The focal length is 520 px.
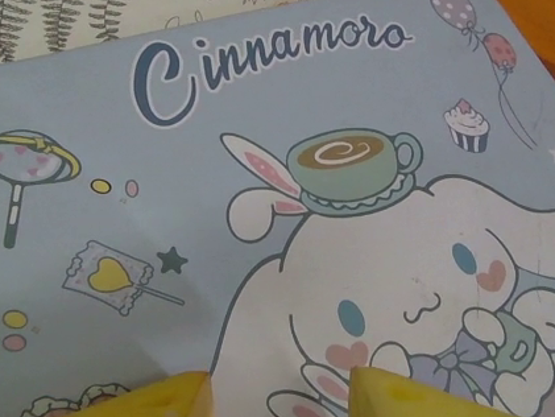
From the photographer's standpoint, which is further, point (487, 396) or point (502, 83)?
point (502, 83)

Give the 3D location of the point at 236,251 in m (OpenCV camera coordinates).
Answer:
(-0.009, 0.009, 0.114)

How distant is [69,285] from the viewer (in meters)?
0.103

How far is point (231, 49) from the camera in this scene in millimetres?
137

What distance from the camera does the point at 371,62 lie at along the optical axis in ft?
0.476

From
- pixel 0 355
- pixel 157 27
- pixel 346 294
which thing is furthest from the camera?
pixel 157 27

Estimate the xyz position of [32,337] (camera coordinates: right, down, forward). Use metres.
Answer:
(-0.047, 0.025, 0.097)

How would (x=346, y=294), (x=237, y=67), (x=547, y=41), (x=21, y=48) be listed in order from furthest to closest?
1. (x=547, y=41)
2. (x=21, y=48)
3. (x=237, y=67)
4. (x=346, y=294)

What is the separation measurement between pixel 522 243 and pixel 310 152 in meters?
0.059

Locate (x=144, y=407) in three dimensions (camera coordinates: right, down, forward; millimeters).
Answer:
(-20, 30, 77)

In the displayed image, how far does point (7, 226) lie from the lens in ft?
0.354

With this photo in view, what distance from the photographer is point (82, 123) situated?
12.2 centimetres

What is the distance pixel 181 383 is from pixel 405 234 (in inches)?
2.60

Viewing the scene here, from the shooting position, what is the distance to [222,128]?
0.420 feet

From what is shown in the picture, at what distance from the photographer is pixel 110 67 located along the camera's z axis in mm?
129

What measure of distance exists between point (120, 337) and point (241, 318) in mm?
24

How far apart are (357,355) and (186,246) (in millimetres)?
44

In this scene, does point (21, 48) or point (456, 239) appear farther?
point (21, 48)

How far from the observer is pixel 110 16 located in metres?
0.216

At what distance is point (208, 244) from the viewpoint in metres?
0.114

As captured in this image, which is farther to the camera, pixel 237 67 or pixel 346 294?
pixel 237 67

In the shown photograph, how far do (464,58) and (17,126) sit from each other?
4.87 inches

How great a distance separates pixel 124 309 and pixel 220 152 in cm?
4.4
